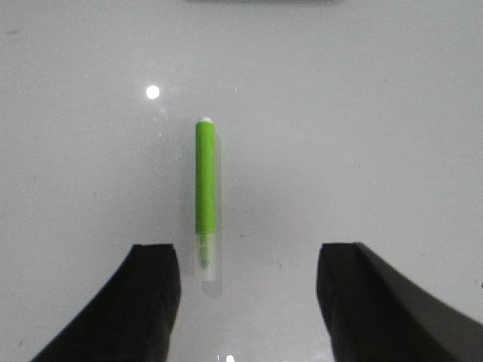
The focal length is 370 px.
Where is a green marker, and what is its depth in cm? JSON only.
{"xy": [205, 127], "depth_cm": 30.4}
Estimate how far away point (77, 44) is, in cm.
34.9
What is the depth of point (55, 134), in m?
0.32
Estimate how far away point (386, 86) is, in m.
0.33
